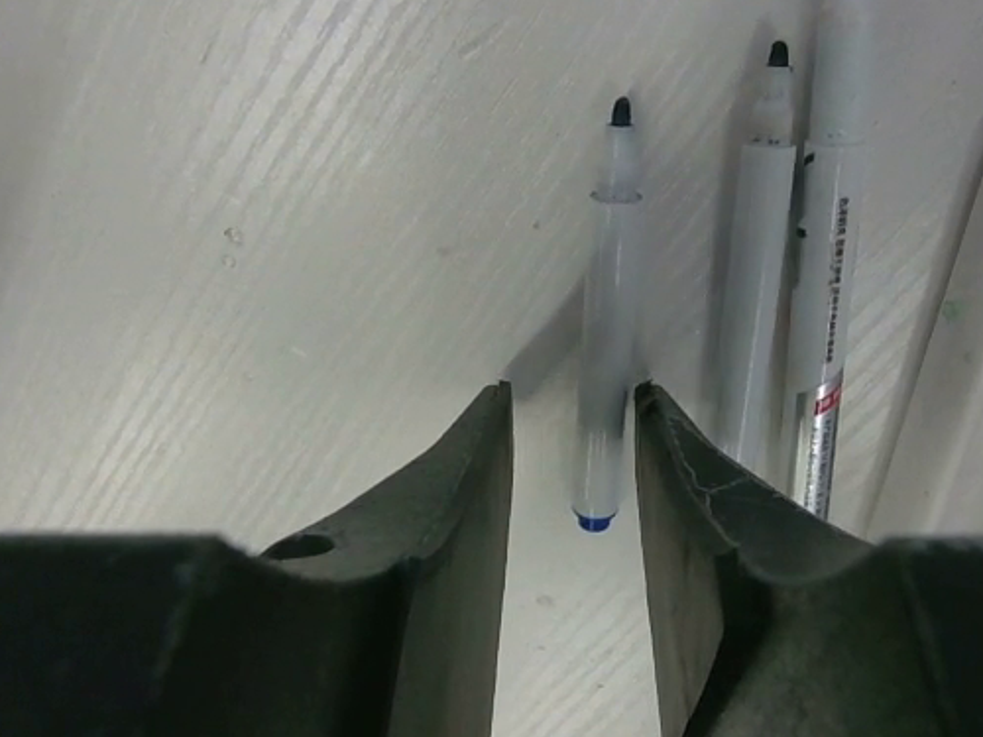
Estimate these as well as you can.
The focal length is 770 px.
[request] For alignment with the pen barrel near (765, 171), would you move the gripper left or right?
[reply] right
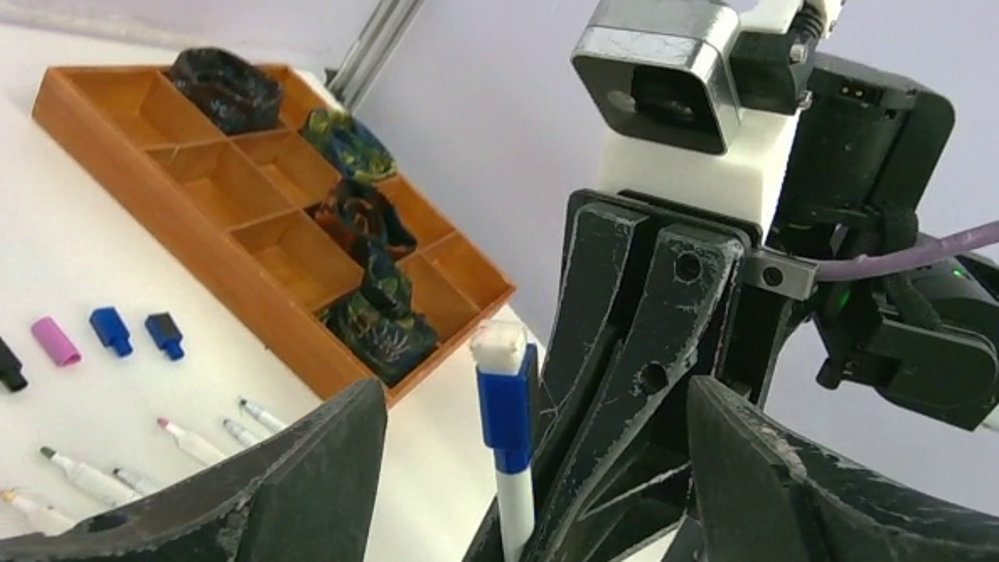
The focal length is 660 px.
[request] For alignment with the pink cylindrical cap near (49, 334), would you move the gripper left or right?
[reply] left
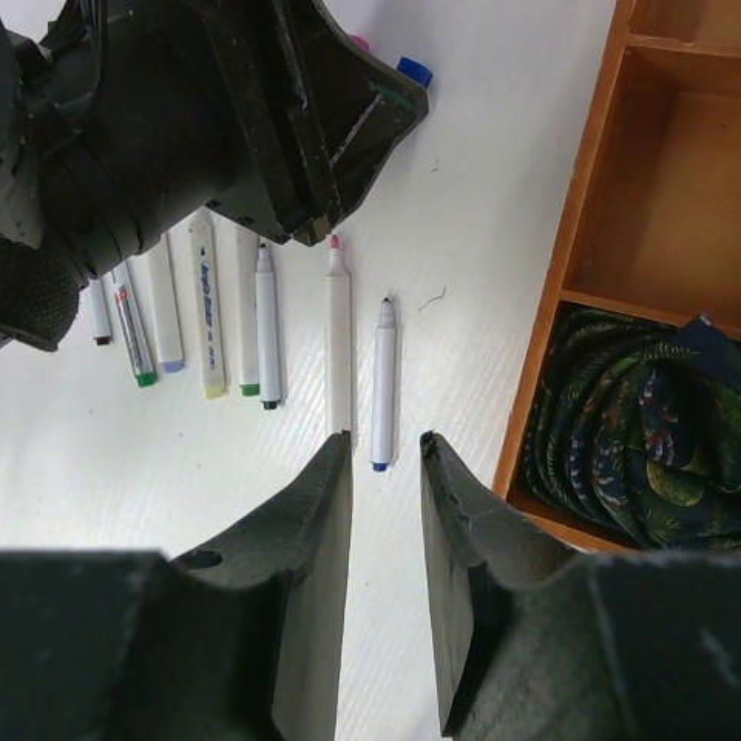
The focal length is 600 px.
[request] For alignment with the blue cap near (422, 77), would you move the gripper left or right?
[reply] right
